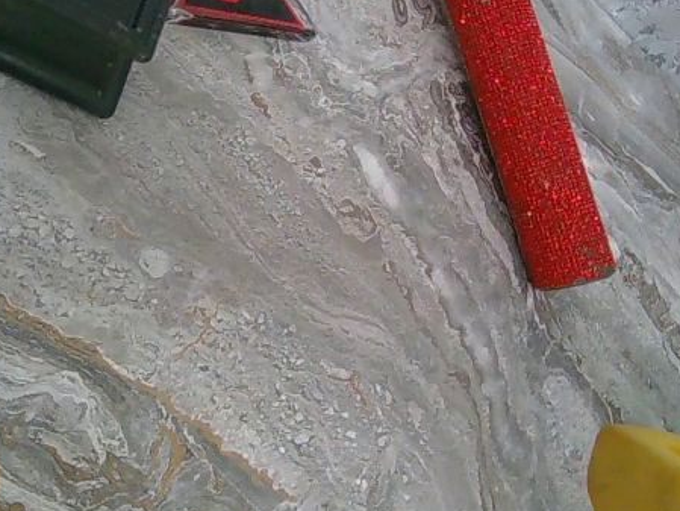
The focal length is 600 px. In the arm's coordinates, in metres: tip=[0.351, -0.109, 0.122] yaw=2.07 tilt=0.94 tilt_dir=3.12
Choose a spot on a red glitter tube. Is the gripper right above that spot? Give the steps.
Red glitter tube: pixel (520, 102)
Going straight down, the gripper lands at: (91, 452)
Gap right in the image: about 0.182 m
Gap up in the image: about 0.161 m
Image right, in the arm's axes = (cos(yaw), sin(yaw)) = (cos(2.07), sin(2.07)) = (-0.479, 0.878)
Image up, in the arm's axes = (-sin(yaw), cos(yaw)) = (-0.878, -0.479)
Move = gap right * image right + gap up * image up = 0.182 * (-0.479, 0.878) + 0.161 * (-0.878, -0.479) = (-0.229, 0.083) m
Goal = tip + move = (0.351, -0.109) + (-0.229, 0.083) = (0.122, -0.026) m
Length of the move = sqrt((-0.229)^2 + 0.083^2) = 0.244 m
Lined up (within 0.02 m)? 0.244 >= 0.02, so no
